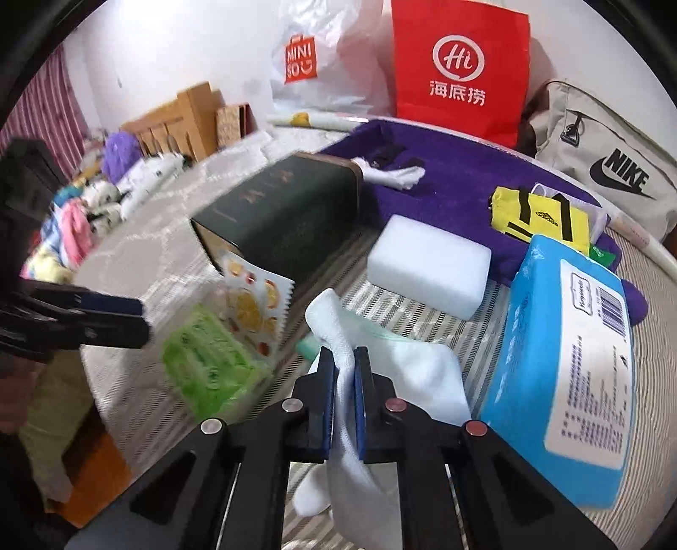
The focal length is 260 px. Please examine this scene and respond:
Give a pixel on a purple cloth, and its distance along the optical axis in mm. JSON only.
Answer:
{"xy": [457, 169], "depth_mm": 296}

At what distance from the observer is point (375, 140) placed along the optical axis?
0.330m

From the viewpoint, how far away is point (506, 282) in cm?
18.2

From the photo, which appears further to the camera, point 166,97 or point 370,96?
point 166,97

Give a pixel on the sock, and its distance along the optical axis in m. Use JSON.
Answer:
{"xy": [405, 372], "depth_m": 0.134}

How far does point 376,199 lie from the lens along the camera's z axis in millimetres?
207

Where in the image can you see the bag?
(458,68)

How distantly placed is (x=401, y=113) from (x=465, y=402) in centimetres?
47.8

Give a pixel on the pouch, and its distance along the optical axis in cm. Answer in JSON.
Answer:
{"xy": [541, 213], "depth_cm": 18.6}

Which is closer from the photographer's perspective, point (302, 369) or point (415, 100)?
point (302, 369)

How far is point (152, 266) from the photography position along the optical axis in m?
0.230

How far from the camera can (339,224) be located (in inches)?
7.80

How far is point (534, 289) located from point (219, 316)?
21.2 centimetres

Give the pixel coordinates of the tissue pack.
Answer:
[567, 372]

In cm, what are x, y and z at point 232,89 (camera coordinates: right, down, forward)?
(-38.1, -67.9, 63.6)

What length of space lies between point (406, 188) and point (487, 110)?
0.258 m

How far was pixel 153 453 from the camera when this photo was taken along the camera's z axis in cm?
11.6

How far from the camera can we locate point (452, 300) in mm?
157

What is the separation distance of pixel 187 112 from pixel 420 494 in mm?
1087

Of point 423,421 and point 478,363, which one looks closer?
point 423,421

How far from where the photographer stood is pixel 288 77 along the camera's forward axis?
0.375 m

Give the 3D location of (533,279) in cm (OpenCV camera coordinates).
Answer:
(10.7, -0.5, 11.9)
